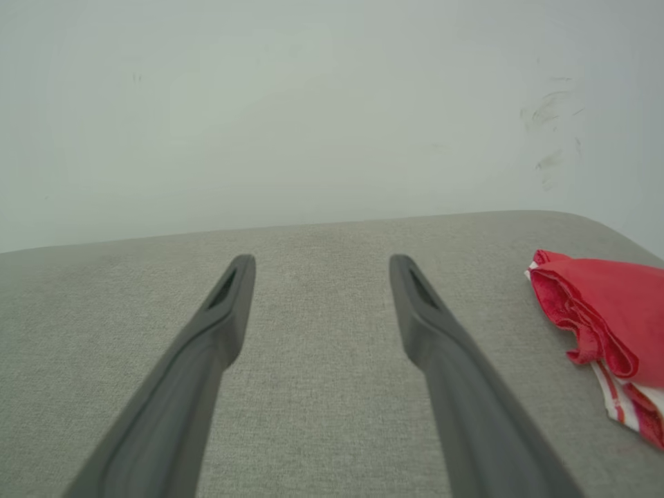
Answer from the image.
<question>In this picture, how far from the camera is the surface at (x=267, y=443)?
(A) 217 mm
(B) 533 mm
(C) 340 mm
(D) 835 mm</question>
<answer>A</answer>
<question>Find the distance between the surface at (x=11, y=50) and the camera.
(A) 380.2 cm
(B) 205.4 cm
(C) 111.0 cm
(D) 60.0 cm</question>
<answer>D</answer>
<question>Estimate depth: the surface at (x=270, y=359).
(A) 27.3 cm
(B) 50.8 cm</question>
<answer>A</answer>
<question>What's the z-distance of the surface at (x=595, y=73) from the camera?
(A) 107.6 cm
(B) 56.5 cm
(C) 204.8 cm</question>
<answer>B</answer>
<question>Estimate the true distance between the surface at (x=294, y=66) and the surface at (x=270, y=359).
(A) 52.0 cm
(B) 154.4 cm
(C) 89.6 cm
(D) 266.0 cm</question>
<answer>A</answer>
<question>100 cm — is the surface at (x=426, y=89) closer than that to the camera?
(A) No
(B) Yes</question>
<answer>B</answer>
